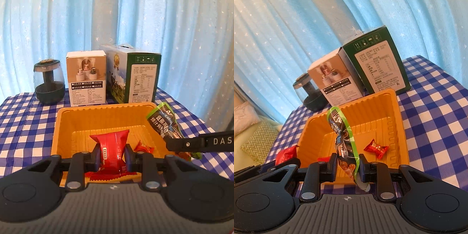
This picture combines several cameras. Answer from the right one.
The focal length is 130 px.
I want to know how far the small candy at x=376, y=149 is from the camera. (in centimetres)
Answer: ~27.4 cm
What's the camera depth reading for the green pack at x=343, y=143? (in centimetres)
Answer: ~14.5 cm
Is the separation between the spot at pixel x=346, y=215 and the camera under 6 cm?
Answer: Yes
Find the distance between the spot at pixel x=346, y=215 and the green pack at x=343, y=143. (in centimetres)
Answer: ~10.3 cm
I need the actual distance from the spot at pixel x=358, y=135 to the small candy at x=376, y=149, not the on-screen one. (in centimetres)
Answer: ~8.6 cm
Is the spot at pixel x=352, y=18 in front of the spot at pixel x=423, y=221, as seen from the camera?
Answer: No
